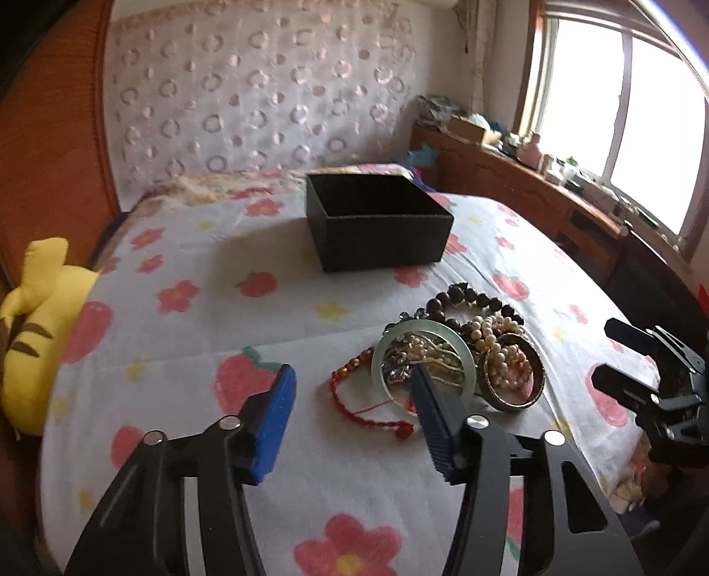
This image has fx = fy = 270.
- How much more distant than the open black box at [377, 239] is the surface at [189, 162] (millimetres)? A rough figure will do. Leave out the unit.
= 1304
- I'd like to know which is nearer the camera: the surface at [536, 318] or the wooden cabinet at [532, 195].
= surface at [536, 318]
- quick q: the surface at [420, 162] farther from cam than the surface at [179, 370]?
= yes
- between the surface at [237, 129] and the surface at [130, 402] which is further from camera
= surface at [237, 129]
